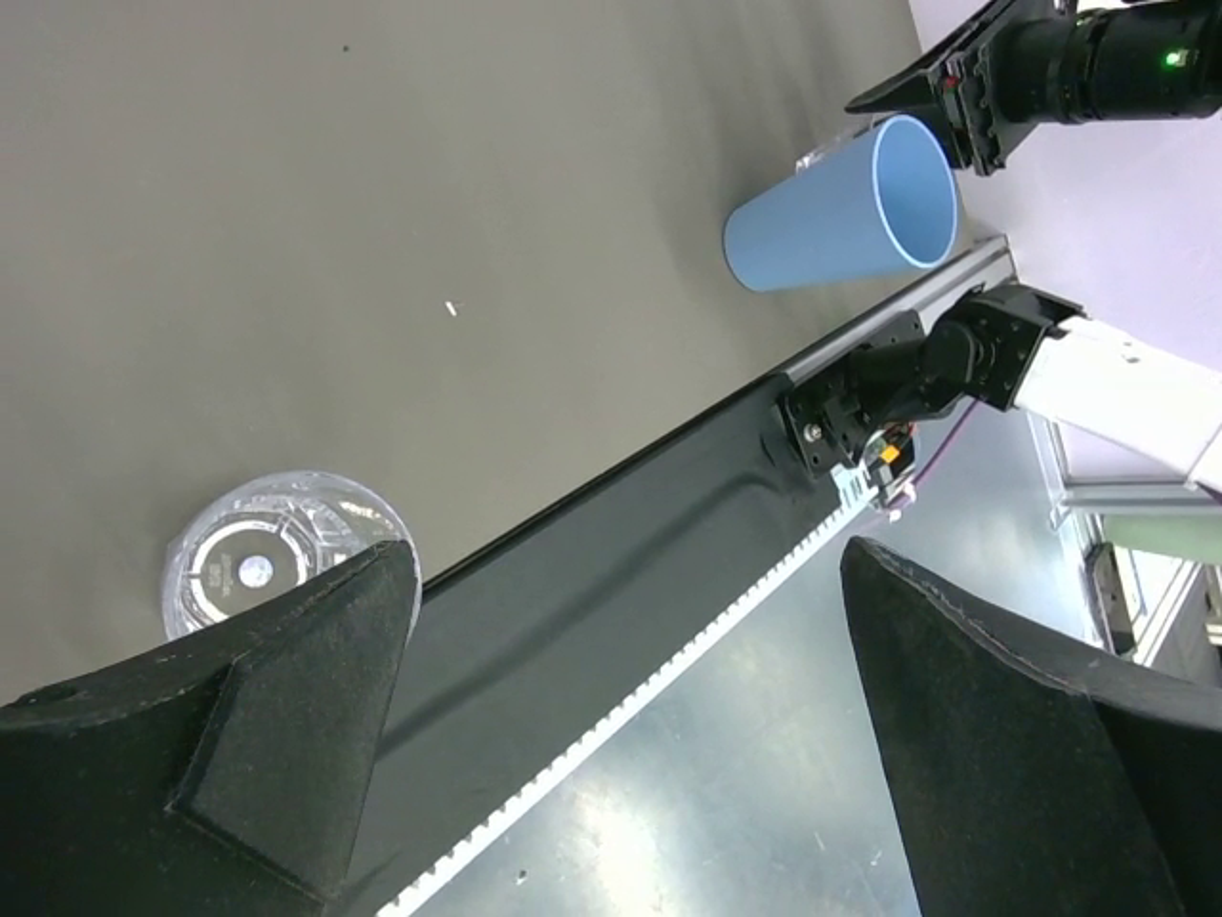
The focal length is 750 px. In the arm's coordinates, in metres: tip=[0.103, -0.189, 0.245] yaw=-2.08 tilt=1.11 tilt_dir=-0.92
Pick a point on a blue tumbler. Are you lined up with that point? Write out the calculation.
Blue tumbler: pixel (871, 211)
Where the gripper would land if it went straight down: (306, 539)
Gap right in the picture ≈ 0.257 m
Gap up in the picture ≈ 0.179 m
Picture right, in the arm's axes = (cos(yaw), sin(yaw)) = (cos(-2.08), sin(-2.08)) = (-0.487, -0.873)
Picture up, in the arm's axes = (-sin(yaw), cos(yaw)) = (0.873, -0.487)
Move = gap right · picture right + gap up · picture up = 0.257 · (-0.487, -0.873) + 0.179 · (0.873, -0.487) = (0.031, -0.312) m
New position = tip + move = (0.103, -0.189) + (0.031, -0.312) = (0.134, -0.501) m
Length of the move = √(0.031² + (-0.312)²) = 0.314 m
Lined up (within 0.02 m)? 0.314 ≥ 0.02, so no
